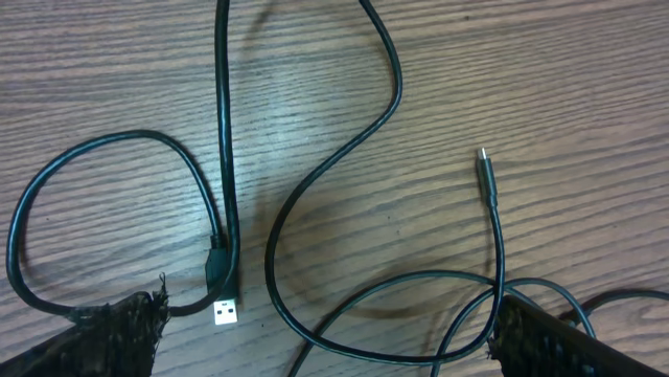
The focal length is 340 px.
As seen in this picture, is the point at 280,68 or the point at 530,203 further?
the point at 530,203

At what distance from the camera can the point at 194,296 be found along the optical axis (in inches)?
7.48

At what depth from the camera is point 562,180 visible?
219 millimetres

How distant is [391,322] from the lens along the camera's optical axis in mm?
205

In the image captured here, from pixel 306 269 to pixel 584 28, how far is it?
0.236 metres

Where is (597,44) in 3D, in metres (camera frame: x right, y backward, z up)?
(0.175, -0.221, 0.094)

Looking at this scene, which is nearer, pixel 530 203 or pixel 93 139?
pixel 93 139

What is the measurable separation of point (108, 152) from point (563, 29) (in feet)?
0.941

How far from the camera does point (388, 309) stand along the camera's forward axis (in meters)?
0.204

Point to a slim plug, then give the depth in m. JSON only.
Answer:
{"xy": [485, 171], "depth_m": 0.204}

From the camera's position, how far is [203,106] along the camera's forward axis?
189 mm

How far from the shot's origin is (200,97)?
189mm

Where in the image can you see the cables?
[290, 203]

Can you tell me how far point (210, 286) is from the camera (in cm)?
18.4

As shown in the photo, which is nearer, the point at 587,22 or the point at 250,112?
the point at 250,112

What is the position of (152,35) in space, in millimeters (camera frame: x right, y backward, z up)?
(-99, -186, 84)

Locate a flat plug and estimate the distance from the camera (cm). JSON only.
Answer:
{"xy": [223, 310], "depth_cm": 18.3}

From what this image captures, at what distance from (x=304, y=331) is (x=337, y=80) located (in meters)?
0.140

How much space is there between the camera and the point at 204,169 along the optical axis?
19.0 centimetres

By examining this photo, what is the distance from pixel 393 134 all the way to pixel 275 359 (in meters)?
0.149
